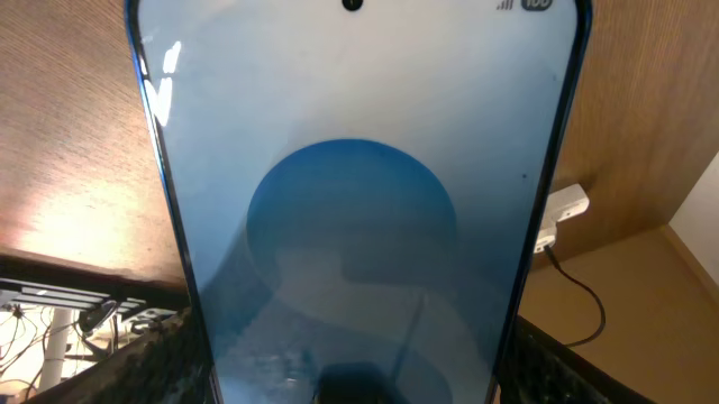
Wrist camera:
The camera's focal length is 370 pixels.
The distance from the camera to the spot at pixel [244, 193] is 73 mm.
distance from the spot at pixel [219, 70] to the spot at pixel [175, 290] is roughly 509 mm
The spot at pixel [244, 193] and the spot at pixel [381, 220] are 28 mm apart.
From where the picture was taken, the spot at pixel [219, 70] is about 64 mm away.
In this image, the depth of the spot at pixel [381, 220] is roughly 74 mm.
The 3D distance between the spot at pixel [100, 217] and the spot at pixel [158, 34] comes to 344 mm.
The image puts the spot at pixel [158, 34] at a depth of 62 mm.
